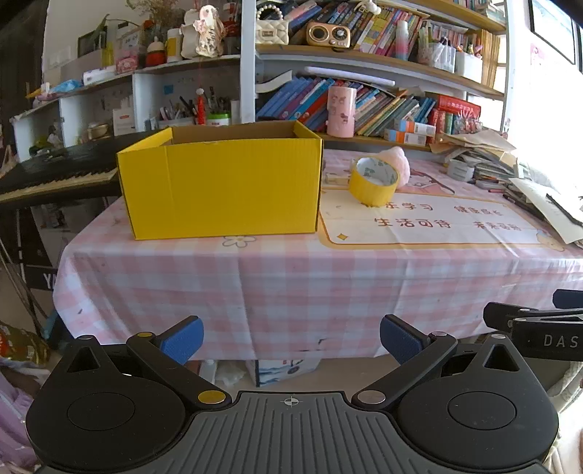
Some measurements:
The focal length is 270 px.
the open yellow cardboard box located at x=222, y=186 or the pink plush toy located at x=401, y=160 in front: the open yellow cardboard box
far object the spot at pixel x=390, y=157 vs the spot at pixel x=219, y=270: the spot at pixel x=390, y=157
the spot at pixel x=206, y=278 camera depth: 31 centimeters
the spot at pixel x=481, y=218 camera distance: 42 centimeters
nearer item, the spot at pixel x=160, y=292 vs the spot at pixel x=328, y=374: the spot at pixel x=160, y=292
the spot at pixel x=407, y=296 range from camera: 33 centimeters
